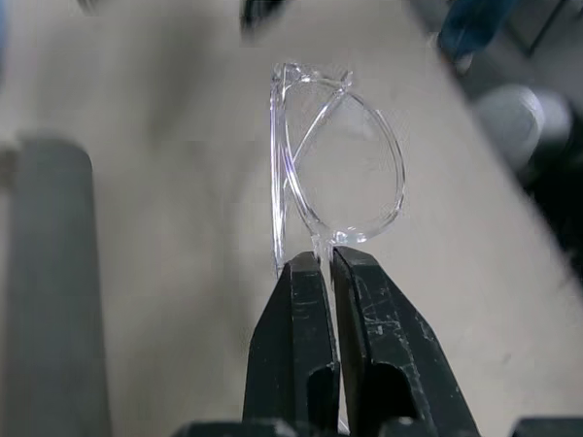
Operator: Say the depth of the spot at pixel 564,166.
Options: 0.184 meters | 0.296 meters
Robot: 0.296 meters
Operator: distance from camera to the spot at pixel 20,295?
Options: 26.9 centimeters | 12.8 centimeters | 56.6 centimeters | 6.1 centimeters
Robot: 12.8 centimeters
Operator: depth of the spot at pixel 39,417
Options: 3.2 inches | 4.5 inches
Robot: 4.5 inches
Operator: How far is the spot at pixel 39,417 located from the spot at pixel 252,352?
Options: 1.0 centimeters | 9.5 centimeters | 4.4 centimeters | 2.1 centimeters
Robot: 9.5 centimeters
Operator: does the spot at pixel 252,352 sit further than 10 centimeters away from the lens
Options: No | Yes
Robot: No
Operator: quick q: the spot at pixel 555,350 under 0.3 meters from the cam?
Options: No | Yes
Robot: Yes
